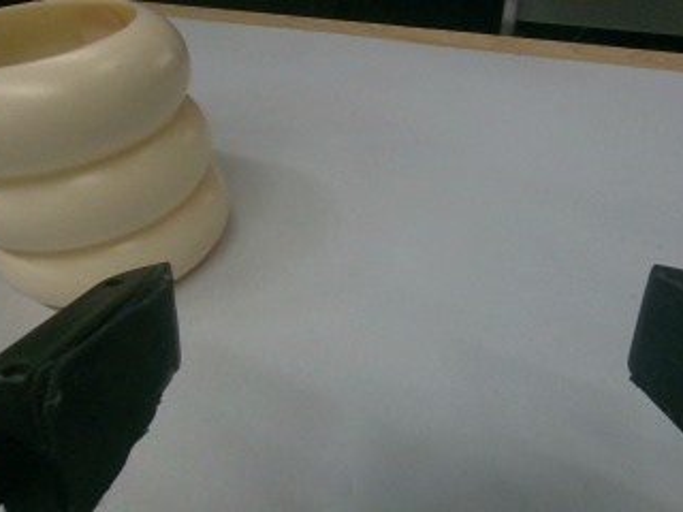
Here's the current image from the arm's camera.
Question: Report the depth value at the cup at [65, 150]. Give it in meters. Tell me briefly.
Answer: The cup at [65, 150] is at a depth of 0.150 m.

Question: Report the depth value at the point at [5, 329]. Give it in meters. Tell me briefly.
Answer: The point at [5, 329] is at a depth of 0.194 m.

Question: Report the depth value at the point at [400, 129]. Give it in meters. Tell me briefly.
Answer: The point at [400, 129] is at a depth of 0.292 m.

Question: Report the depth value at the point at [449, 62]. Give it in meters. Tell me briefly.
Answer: The point at [449, 62] is at a depth of 0.366 m.

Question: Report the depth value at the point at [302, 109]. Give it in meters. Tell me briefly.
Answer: The point at [302, 109] is at a depth of 0.321 m.

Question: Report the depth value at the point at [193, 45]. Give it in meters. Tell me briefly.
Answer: The point at [193, 45] is at a depth of 0.432 m.

